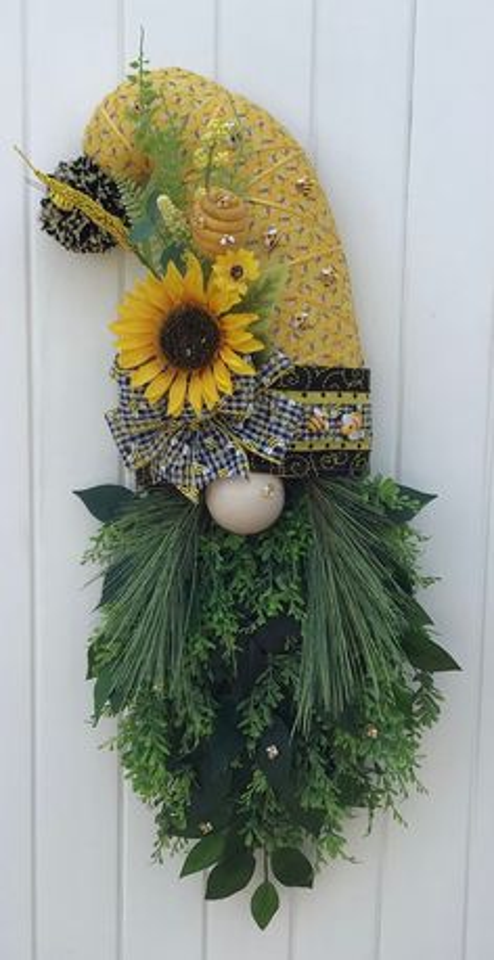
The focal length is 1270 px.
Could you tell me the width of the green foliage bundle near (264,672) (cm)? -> 34.1 cm
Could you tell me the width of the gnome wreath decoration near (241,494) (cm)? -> 30.6 cm
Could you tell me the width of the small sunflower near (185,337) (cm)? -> 13.0 cm
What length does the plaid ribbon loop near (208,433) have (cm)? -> It measures roughly 17.4 cm.
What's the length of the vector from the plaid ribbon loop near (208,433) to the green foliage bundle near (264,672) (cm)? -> About 23.4 cm apart.
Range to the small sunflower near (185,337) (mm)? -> 1126 mm or so.
